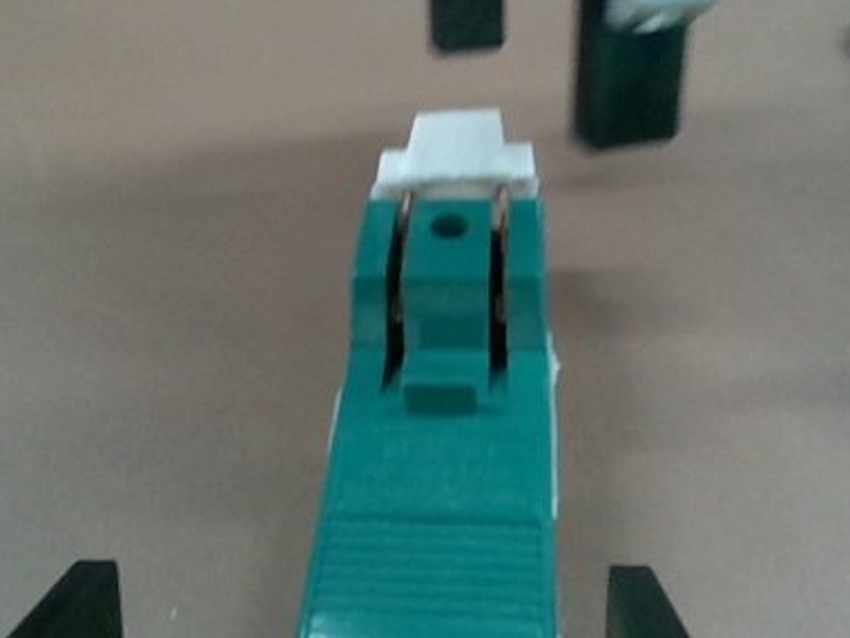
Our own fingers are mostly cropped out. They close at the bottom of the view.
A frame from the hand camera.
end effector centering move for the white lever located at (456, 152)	Right 2 centimetres, up 9 centimetres
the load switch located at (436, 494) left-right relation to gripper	Right
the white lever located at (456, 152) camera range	21 centimetres
